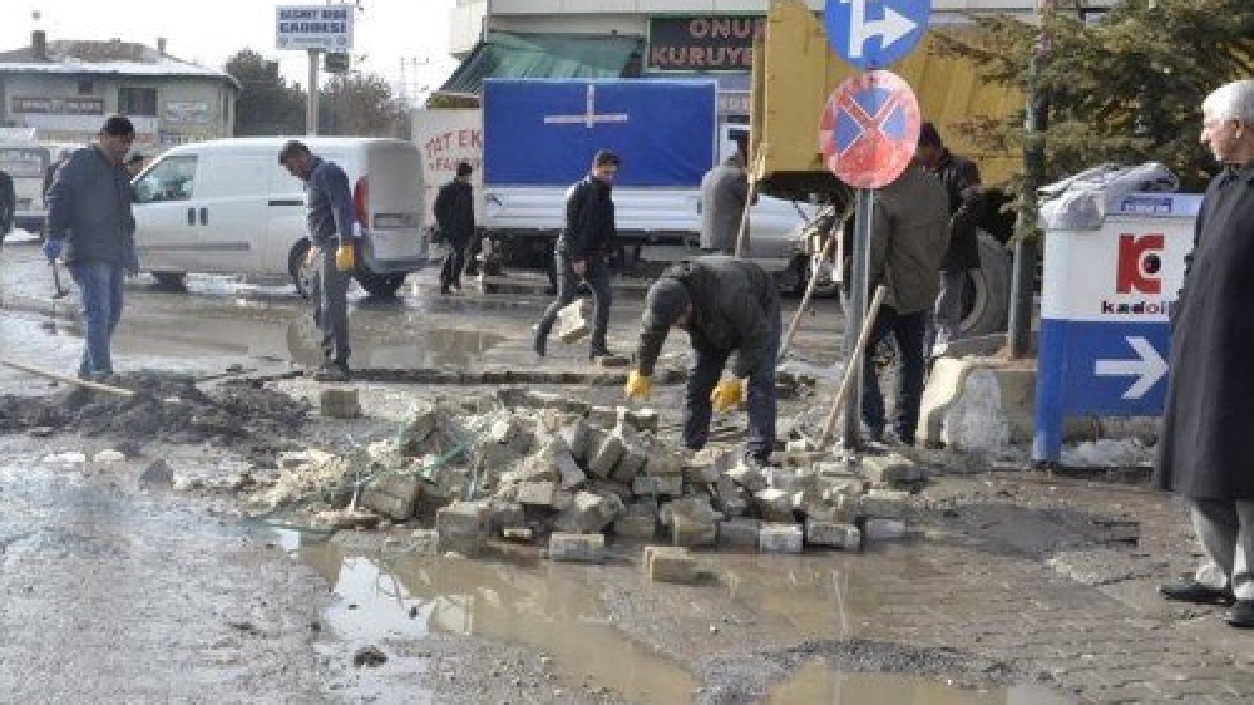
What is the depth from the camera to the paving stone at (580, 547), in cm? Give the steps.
Edges: (546, 546), (606, 548)
Actual size parallel to the image plane ≈ 24.8 cm
Apparent size = √((606 − 546)² + (548 − 546)²) = 60 px
Focal length ≈ 1570 px
Distance from the camera = focal length × actual size ÷ apparent size = 1570 × 24.8 ÷ 60 = 648.9 cm
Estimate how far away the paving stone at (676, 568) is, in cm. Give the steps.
Edges: (643, 567), (714, 571)
Actual size parallel to the image plane ≈ 28.6 cm
Apparent size = √((714 − 643)² + (571 − 567)²) = 71 px
Distance from the camera = focal length × actual size ÷ apparent size = 1570 × 28.6 ÷ 71 = 632.4 cm
